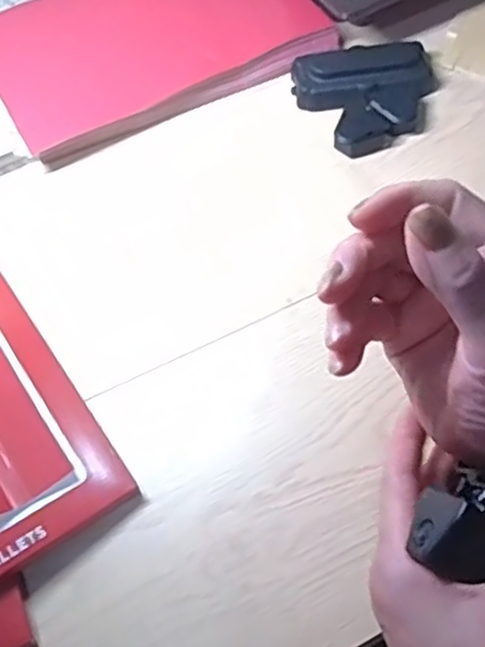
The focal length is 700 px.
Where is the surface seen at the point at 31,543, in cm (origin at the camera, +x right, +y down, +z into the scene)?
(-11.1, 11.6, 38.5)

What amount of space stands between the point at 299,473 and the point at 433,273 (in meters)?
0.194

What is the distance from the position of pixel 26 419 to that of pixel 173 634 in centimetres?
14.8

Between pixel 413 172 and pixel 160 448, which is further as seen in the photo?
pixel 413 172

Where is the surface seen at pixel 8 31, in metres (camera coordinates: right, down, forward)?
(-0.197, -0.248, 0.592)

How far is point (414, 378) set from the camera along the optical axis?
0.317 metres

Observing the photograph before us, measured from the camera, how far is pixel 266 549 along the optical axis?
15.35 inches

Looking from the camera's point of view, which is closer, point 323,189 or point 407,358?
point 407,358

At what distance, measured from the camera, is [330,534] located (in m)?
0.391

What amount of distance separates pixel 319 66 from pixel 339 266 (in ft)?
1.050

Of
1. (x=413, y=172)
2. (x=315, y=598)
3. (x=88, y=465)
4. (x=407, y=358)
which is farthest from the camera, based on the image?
(x=413, y=172)

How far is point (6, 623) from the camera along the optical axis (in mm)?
379

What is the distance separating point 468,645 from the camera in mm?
261

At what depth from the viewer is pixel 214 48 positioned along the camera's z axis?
56.3 cm

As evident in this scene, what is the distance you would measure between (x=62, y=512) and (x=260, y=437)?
11.9 cm

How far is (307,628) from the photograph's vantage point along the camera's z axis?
367 millimetres

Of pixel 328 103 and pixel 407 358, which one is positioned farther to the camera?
pixel 328 103

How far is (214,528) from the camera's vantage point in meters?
0.397

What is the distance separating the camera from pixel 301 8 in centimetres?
57.0

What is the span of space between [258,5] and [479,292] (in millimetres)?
423

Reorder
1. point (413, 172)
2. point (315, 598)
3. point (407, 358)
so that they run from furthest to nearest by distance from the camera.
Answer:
point (413, 172), point (315, 598), point (407, 358)

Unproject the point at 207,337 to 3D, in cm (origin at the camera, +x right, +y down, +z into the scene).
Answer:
(-2.3, 0.9, 47.0)

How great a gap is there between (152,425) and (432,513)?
7.84 inches
